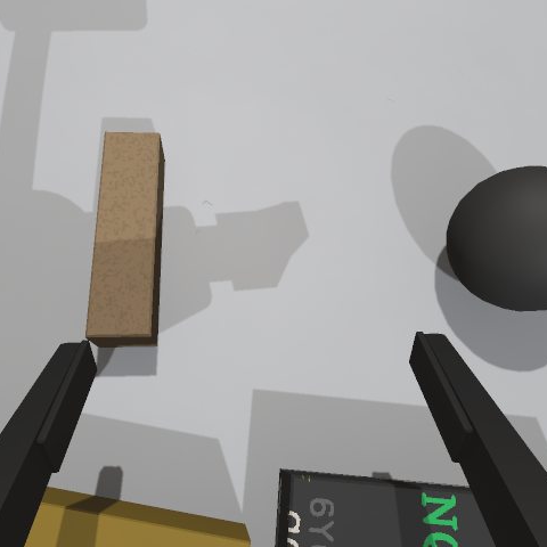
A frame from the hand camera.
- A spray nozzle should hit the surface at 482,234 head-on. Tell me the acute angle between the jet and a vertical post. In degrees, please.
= 63
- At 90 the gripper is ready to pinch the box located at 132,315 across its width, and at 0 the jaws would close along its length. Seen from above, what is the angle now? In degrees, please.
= 90
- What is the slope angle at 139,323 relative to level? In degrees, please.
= 0
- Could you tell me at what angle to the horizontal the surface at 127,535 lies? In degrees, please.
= 0
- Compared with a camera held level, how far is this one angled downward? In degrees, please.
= 69
